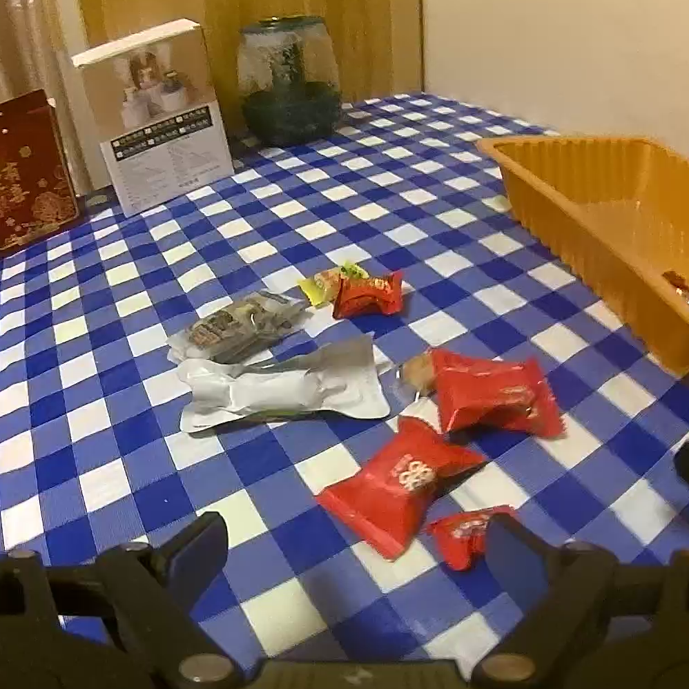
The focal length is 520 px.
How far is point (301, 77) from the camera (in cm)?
51.6
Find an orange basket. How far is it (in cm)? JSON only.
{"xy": [630, 212], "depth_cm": 42.5}
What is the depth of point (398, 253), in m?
0.389
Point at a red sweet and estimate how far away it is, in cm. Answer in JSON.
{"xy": [384, 502], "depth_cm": 22.2}
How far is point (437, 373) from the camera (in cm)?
25.7
